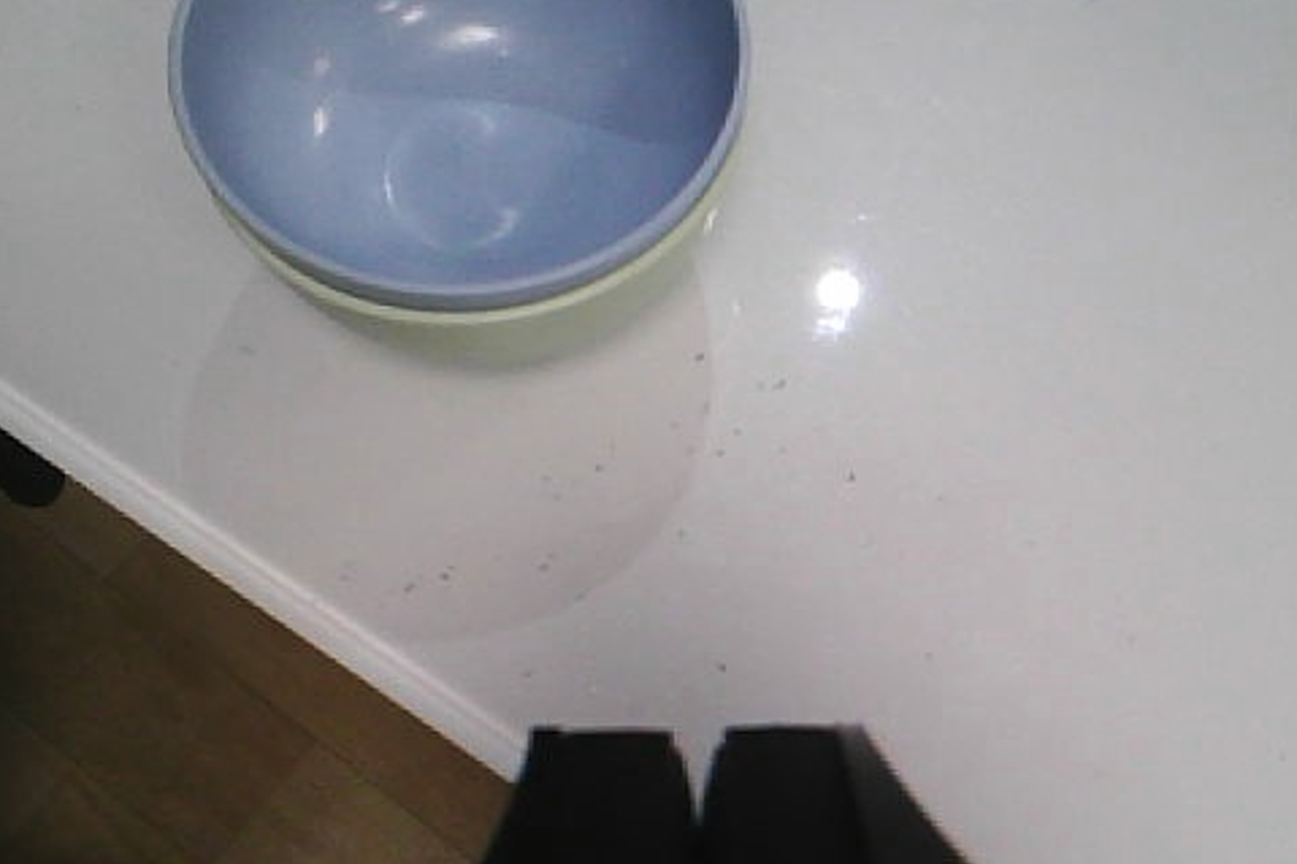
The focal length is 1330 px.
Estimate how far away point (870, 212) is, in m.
0.384
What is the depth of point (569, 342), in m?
0.333
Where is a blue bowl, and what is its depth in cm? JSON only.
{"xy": [461, 69], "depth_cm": 37.2}
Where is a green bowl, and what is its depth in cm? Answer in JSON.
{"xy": [467, 304], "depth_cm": 29.6}
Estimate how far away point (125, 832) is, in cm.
117.8
